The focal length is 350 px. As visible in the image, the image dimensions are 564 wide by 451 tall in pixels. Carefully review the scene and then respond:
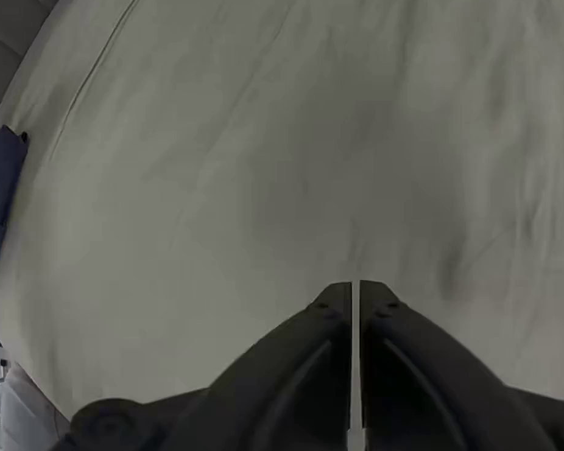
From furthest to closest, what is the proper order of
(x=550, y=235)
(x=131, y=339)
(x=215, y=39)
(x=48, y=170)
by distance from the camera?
1. (x=48, y=170)
2. (x=215, y=39)
3. (x=131, y=339)
4. (x=550, y=235)

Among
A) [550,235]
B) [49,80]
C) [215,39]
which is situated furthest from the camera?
[49,80]

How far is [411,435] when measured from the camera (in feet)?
0.231

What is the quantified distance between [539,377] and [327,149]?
0.149 meters

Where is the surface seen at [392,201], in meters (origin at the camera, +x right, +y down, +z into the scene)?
(0.051, -0.010, 0.154)

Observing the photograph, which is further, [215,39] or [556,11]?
[215,39]

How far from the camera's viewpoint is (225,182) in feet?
0.675

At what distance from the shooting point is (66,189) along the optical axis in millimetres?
307

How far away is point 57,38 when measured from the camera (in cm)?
50.1

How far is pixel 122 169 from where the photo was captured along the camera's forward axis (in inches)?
10.33

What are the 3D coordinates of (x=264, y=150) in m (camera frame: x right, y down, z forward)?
(-0.011, -0.043, 0.197)

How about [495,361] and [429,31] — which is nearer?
[495,361]

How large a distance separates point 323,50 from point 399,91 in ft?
0.201

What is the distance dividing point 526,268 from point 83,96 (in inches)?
16.89

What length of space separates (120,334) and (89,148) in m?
0.177

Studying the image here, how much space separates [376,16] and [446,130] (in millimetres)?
93

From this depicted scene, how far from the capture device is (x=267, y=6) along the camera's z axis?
0.228 m

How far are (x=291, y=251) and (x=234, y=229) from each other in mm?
39

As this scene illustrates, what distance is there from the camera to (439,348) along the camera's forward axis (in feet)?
0.223

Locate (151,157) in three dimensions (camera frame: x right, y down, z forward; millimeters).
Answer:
(-98, -46, 246)

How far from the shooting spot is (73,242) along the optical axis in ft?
0.918

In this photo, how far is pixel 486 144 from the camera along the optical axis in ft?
0.445

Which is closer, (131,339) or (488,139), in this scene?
(488,139)
